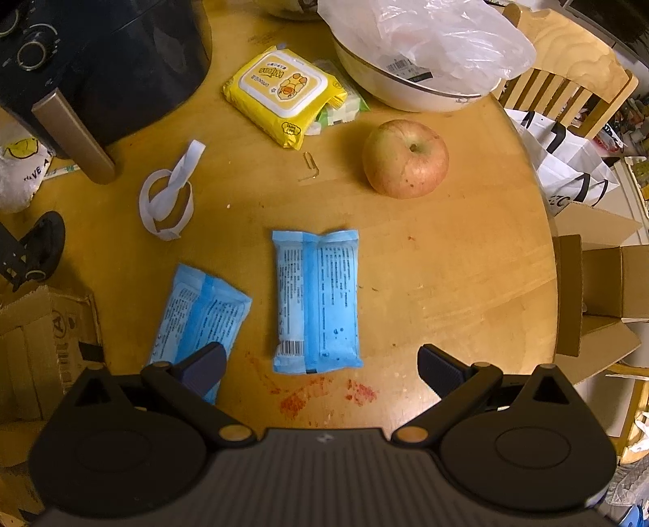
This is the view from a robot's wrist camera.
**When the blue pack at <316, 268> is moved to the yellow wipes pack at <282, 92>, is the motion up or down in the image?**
Up

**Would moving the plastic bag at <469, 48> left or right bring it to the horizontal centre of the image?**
Left

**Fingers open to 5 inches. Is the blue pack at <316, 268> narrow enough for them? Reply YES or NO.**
YES

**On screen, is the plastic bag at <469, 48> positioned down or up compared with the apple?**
Up

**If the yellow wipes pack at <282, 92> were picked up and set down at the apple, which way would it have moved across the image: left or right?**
Right

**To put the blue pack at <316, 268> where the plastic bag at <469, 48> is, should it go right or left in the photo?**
Right

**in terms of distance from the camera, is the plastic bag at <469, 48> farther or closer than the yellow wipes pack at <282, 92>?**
Closer

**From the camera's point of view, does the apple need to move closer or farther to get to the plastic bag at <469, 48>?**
Closer

